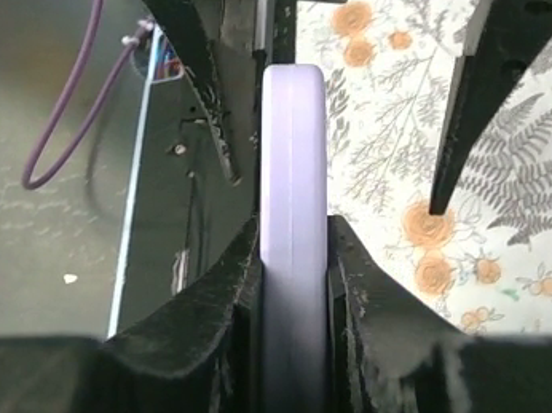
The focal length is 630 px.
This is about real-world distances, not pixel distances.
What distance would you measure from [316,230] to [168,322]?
3.9 cm

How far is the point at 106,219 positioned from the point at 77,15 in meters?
0.269

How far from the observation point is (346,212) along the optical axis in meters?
0.513

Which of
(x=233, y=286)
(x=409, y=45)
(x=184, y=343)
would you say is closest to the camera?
(x=184, y=343)

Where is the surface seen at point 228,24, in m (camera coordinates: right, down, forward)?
(-0.017, -0.066, 0.223)

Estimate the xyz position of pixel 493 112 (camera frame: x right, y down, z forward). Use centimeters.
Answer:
(7.2, -3.1, 20.1)

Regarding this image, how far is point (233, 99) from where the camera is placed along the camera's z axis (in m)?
0.239

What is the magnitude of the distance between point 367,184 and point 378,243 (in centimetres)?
5.1

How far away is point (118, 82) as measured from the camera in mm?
650

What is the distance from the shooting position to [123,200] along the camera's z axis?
596 mm

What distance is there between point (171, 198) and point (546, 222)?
319 millimetres

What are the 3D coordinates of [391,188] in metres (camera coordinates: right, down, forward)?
(0.094, -0.015, 0.506)

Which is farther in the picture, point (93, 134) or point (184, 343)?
point (93, 134)

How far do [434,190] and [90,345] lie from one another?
21.3 cm

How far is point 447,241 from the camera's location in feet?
1.560

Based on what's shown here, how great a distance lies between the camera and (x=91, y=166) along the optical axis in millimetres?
624

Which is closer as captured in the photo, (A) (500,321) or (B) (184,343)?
(B) (184,343)

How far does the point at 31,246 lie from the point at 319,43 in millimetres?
339

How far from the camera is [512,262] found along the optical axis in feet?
1.488

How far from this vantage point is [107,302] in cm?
56.4

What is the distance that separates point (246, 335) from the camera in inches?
3.48

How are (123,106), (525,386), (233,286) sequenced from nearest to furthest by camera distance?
(525,386)
(233,286)
(123,106)

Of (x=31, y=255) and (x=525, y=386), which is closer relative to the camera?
(x=525, y=386)
